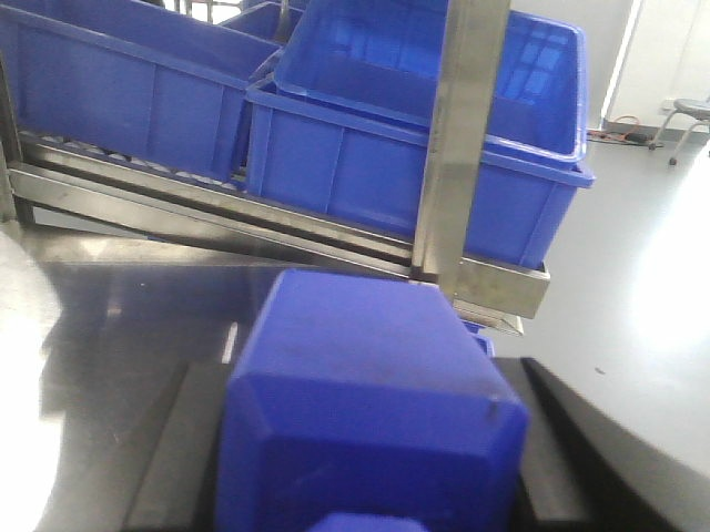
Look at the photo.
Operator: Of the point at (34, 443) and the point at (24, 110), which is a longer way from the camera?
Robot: the point at (24, 110)
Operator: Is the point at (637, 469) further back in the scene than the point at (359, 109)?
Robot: nope
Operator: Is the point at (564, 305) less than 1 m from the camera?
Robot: nope
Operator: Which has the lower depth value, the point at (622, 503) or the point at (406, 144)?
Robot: the point at (622, 503)
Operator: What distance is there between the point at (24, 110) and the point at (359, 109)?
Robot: roughly 0.498 m
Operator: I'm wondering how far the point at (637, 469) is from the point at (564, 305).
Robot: roughly 2.219 m
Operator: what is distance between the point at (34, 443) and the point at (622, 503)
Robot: roughly 0.453 m
